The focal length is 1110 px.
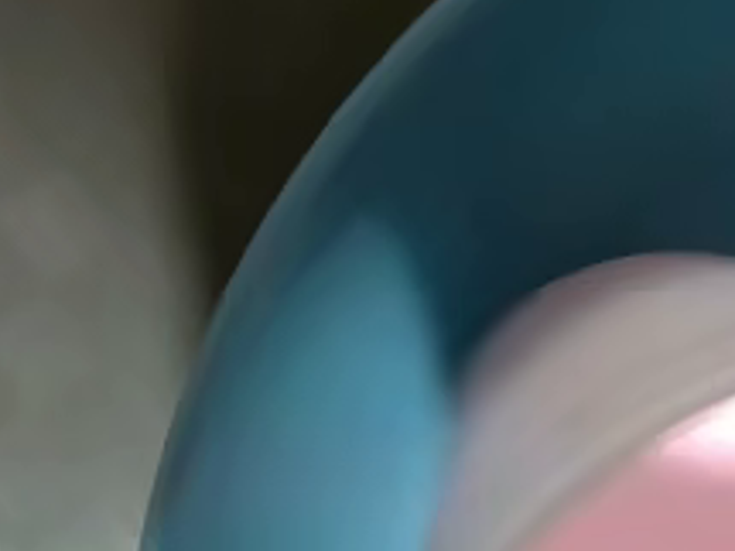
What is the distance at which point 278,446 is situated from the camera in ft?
0.390

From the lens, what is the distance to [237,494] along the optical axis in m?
0.116

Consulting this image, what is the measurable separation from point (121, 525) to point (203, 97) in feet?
0.199

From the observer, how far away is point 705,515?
0.480 feet

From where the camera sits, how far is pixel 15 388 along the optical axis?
152 mm

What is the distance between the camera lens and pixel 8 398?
0.152m

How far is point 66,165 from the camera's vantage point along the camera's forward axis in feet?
0.486

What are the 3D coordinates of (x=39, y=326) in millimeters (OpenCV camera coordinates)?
(-44, 7, 151)

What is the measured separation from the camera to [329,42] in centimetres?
15.0

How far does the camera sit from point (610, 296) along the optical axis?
0.473 feet

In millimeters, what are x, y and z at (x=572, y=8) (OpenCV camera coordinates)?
(23, -30, 125)

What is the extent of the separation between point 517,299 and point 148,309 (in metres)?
0.050

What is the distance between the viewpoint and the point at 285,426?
4.69 inches

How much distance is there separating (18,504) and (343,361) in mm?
59

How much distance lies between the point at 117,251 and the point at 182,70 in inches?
1.02

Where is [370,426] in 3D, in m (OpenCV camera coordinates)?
(0.000, 0.017, 0.130)
